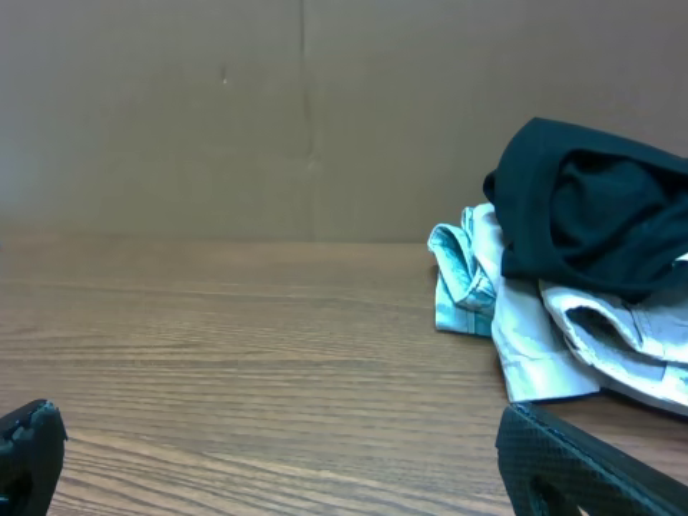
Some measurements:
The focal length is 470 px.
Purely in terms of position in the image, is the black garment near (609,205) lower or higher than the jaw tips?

Higher.

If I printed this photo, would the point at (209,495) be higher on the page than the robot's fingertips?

No.

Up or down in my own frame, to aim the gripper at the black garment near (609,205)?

Down.

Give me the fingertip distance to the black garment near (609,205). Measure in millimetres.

Roughly 342 mm.

